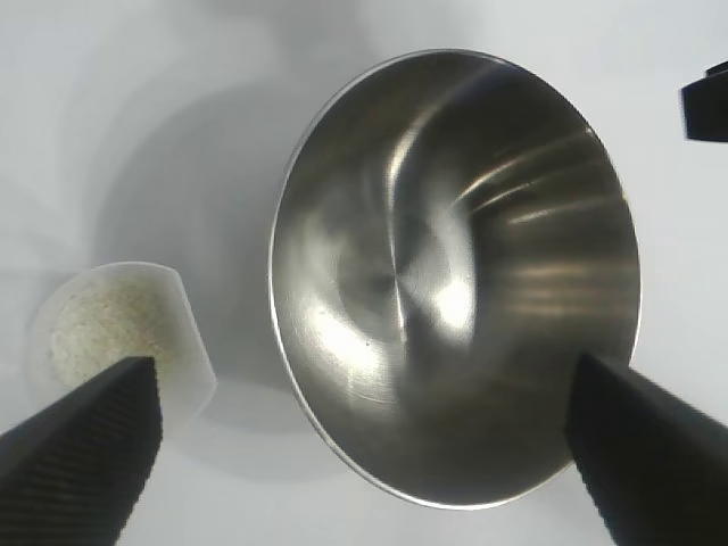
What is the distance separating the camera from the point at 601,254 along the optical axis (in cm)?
32.9

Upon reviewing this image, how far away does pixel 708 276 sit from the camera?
1.612 ft

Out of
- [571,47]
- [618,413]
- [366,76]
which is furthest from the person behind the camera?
[571,47]

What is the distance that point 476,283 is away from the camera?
0.368m

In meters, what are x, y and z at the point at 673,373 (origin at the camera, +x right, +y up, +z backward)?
(0.237, -0.090, -0.463)

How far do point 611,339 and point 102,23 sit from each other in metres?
0.317

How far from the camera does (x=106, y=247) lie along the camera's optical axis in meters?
0.297

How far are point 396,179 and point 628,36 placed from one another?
0.257 metres

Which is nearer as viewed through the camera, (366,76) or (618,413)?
(618,413)

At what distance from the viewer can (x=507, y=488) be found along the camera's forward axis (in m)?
0.275

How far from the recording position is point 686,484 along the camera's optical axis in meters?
0.084

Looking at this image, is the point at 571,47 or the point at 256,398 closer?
the point at 256,398

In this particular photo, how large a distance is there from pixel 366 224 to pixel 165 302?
0.125 m

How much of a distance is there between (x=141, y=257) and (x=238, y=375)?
0.265 feet

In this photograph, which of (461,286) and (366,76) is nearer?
(366,76)

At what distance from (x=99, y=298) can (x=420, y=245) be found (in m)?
0.182

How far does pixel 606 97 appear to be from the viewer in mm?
459

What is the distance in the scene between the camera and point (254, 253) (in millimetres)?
329

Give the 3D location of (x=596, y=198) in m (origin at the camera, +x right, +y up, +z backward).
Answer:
(0.123, 0.033, -0.322)

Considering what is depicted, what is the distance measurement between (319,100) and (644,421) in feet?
0.969

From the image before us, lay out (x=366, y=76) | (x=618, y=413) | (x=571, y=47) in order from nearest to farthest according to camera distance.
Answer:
1. (x=618, y=413)
2. (x=366, y=76)
3. (x=571, y=47)

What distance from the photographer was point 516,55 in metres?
0.424

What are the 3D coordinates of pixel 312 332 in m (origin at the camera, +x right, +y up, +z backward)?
(-0.034, -0.042, -0.334)
